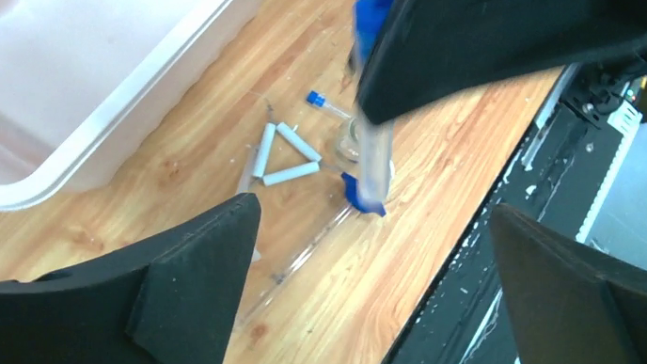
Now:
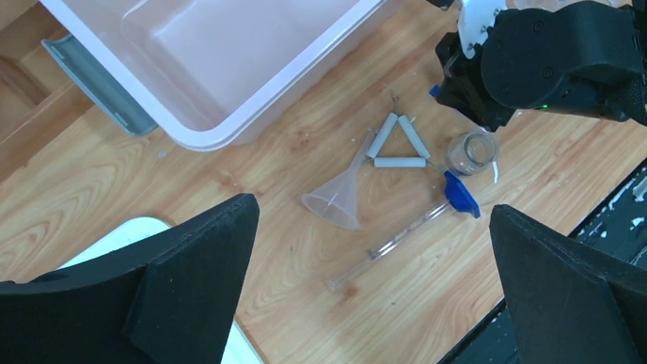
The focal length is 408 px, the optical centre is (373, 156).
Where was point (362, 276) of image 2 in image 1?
[269, 311]
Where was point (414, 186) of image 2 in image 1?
[310, 198]
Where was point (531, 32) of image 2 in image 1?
moved
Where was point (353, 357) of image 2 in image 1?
out of view
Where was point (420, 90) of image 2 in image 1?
[298, 95]
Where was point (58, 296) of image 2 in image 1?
on the gripper
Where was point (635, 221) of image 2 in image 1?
[528, 190]
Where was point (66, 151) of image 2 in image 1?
out of view
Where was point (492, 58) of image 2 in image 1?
moved
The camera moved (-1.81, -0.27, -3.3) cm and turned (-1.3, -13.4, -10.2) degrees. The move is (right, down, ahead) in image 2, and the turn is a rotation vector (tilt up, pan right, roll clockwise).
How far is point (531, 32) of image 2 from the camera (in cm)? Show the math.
Same point in image 1: it moved, so can't triangulate
Depth by eye: about 22.6 cm
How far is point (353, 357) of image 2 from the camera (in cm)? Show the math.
Same point in image 1: out of view, so can't triangulate
Depth by eye: about 41.6 cm
